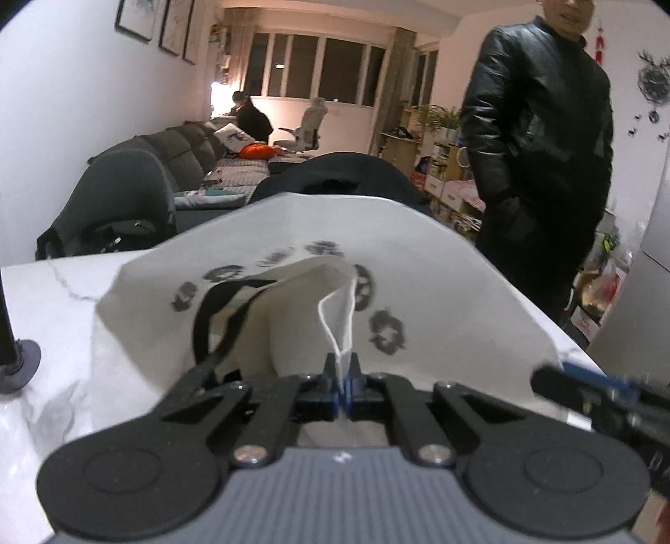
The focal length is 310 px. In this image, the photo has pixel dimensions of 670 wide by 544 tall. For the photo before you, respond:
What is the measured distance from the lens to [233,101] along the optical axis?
3.25 meters

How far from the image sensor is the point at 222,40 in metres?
2.73

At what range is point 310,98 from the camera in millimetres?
4106

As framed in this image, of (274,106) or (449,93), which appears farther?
(274,106)

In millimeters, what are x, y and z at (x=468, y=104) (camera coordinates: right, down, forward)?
(309, -453, 630)

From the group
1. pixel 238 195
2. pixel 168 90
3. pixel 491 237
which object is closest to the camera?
pixel 491 237

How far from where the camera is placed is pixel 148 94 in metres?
1.40

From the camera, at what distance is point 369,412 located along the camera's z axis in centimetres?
9.5

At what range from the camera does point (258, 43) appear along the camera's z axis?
3.41m

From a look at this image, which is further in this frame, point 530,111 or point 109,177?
point 109,177

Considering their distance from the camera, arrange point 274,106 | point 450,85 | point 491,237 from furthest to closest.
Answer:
point 274,106 > point 450,85 > point 491,237

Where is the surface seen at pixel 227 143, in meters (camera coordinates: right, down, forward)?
(-1.200, -1.492, 2.812)

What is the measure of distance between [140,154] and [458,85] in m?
3.51

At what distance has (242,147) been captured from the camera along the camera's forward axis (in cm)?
291.8

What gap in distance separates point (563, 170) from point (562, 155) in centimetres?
3.6

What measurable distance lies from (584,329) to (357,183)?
1.66 meters

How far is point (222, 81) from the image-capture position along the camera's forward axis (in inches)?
130.02

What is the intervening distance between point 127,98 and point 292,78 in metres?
3.49

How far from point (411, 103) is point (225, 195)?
4.32m

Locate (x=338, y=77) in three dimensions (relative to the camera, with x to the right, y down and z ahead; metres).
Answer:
(-0.077, -3.231, 3.991)

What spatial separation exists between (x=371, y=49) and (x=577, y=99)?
15.283 feet

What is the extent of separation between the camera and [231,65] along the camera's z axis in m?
3.37

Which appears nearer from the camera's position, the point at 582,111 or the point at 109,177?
the point at 582,111
